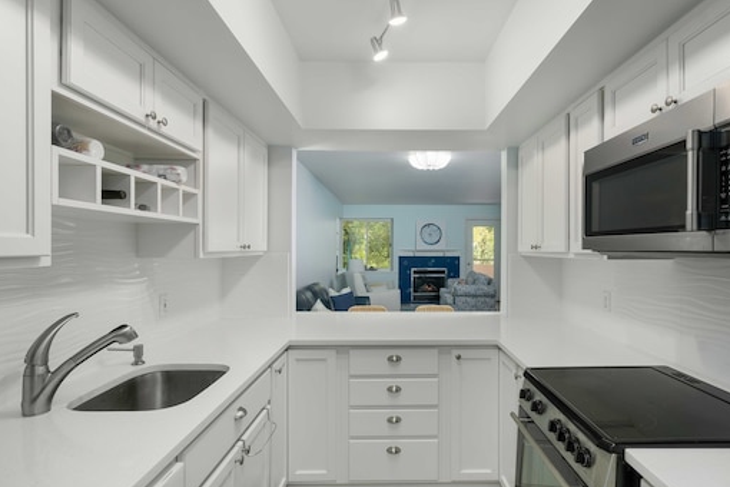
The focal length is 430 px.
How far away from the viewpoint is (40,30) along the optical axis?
41.2 inches

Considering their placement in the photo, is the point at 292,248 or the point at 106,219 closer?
the point at 106,219

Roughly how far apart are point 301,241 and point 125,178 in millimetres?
3850

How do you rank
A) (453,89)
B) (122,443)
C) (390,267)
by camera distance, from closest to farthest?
(122,443) < (453,89) < (390,267)

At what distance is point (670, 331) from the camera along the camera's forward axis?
5.48ft

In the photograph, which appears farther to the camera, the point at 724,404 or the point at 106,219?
the point at 106,219

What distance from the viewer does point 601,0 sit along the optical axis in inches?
45.9

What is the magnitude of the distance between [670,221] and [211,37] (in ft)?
4.96

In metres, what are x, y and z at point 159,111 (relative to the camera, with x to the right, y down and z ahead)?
(-0.72, -0.47, 1.58)

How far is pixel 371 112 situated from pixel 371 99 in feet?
0.25

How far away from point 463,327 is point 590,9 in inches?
69.9

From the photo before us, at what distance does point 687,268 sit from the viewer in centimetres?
157

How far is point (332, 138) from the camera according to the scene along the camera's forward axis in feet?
8.86

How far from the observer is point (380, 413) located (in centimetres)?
223

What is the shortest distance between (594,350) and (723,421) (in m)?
0.88

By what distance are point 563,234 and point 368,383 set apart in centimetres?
123

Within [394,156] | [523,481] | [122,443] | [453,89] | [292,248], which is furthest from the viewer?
[394,156]

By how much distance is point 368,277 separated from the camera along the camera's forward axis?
9.56 metres

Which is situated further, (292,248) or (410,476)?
(292,248)

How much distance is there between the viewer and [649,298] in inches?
71.9

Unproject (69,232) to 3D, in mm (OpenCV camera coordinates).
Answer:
(-1041, -37, 1597)

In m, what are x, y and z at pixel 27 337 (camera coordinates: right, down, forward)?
(-1.03, 0.29, 1.38)

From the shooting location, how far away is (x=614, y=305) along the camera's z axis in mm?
2114
